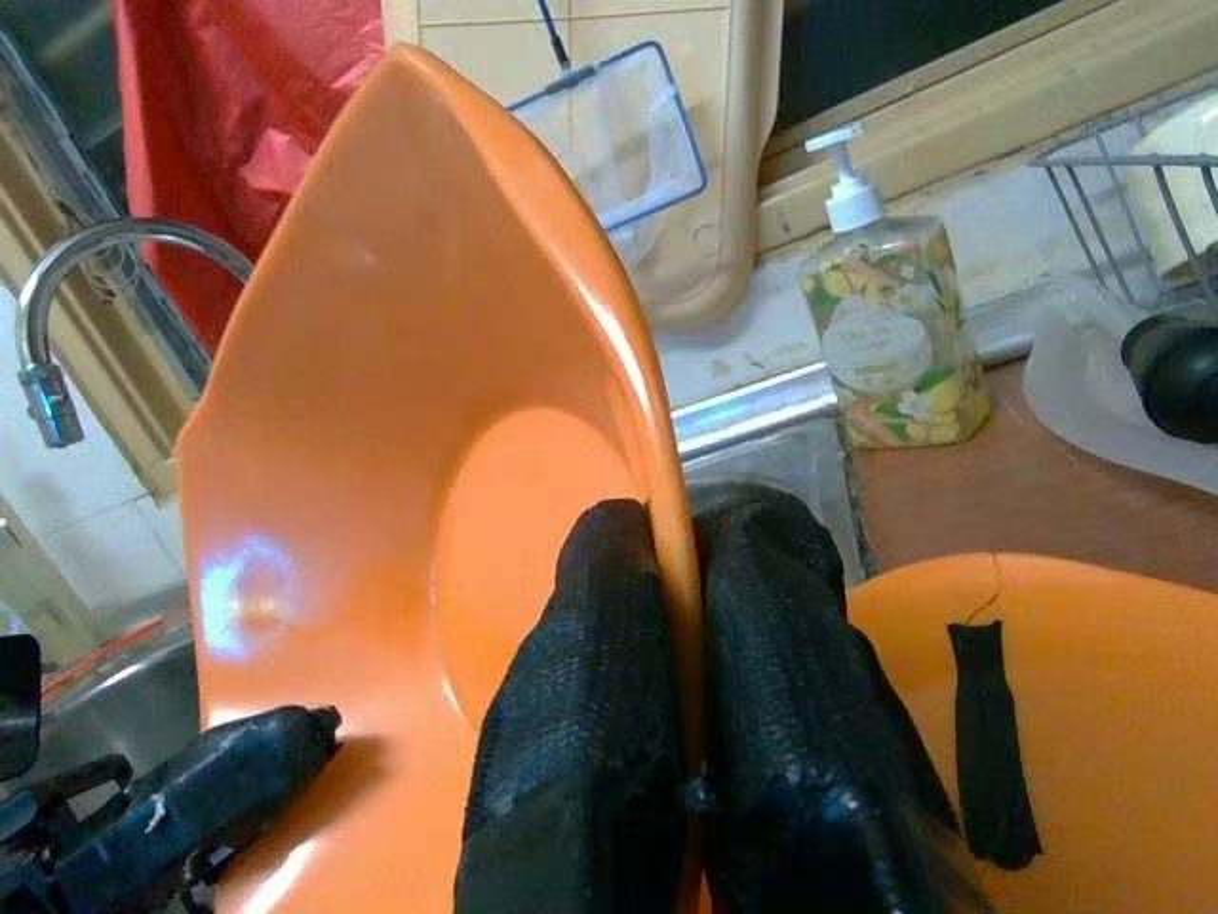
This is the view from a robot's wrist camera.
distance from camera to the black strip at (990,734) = 23.7 centimeters.
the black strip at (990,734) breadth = 1.8 centimeters.
